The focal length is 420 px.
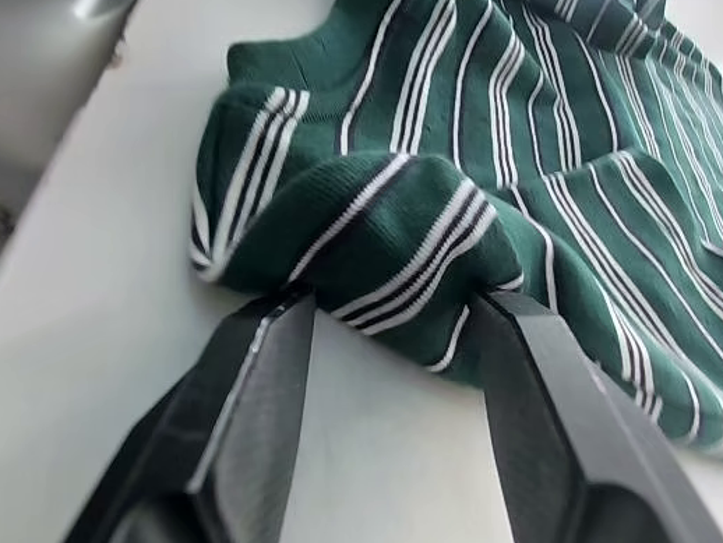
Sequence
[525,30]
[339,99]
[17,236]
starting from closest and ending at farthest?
[17,236] → [339,99] → [525,30]

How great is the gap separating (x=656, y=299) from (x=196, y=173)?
0.15m

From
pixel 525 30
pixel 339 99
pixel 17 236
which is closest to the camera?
pixel 17 236

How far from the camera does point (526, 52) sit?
183 mm

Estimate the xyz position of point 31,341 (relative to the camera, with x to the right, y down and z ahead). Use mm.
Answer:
(-62, 13, 82)

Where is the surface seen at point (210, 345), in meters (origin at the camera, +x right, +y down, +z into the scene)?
(-0.025, 0.012, 0.072)

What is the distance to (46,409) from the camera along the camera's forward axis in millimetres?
79

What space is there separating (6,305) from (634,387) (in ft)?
0.49

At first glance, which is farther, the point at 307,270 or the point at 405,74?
the point at 405,74

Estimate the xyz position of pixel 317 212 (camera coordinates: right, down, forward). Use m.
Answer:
(-0.009, -0.012, 0.088)

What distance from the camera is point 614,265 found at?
148mm

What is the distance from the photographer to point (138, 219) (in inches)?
3.80

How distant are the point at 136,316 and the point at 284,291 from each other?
30mm

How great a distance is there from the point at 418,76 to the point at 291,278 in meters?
0.09

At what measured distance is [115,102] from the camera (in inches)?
4.19

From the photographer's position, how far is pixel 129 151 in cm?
10.2

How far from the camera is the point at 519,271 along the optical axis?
100mm

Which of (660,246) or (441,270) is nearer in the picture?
(441,270)

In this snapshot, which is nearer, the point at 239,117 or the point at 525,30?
the point at 239,117

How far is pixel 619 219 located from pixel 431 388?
0.11 meters

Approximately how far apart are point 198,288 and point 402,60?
4.12 inches

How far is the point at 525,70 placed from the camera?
18.1 centimetres

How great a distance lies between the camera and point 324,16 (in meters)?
0.15
